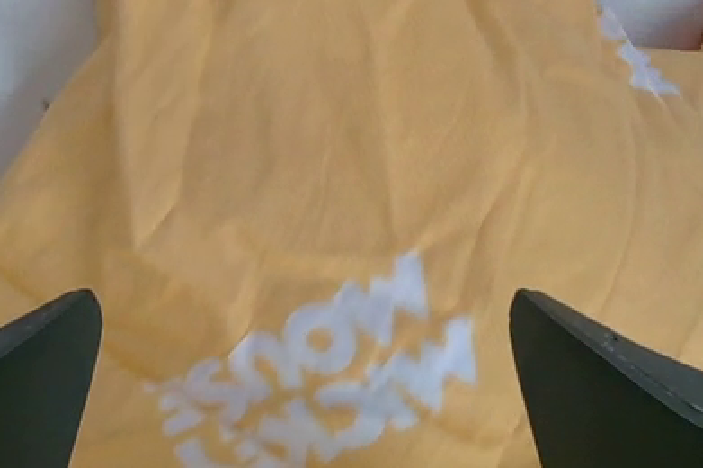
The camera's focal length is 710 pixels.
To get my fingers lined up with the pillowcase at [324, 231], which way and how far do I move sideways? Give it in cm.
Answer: Something like 0.7 cm to the right.
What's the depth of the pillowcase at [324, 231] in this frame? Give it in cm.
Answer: Its depth is about 23.7 cm.
